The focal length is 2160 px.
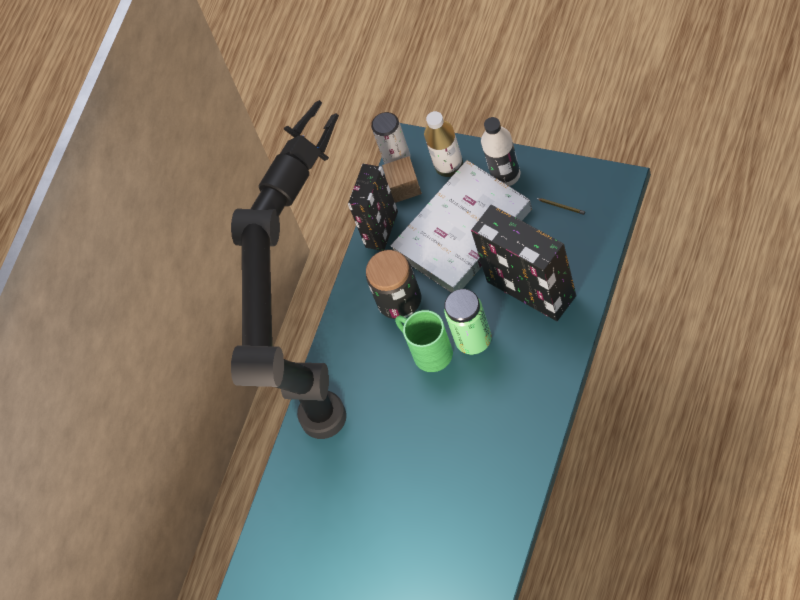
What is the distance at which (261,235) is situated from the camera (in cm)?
375.2

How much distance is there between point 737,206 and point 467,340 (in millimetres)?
1099

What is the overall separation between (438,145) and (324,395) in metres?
0.553

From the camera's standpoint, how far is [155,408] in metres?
4.251

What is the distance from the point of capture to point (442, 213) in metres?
4.054

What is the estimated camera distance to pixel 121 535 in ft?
13.832

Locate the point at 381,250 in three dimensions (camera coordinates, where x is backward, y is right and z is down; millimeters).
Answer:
(-4078, -35, -94)

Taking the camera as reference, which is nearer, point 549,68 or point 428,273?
point 428,273

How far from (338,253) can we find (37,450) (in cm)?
124.7

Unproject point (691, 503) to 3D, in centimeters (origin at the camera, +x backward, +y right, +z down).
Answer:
(-444.1, 60.0, 41.9)

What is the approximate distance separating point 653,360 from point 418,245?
31.66 inches

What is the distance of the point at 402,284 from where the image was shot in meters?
3.908

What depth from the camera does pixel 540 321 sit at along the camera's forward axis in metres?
3.947

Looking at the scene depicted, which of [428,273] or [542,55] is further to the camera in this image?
[542,55]

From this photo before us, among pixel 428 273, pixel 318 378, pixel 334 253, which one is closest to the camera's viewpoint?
pixel 318 378

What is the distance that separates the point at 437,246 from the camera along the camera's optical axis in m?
4.022

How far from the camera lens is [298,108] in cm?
509.1
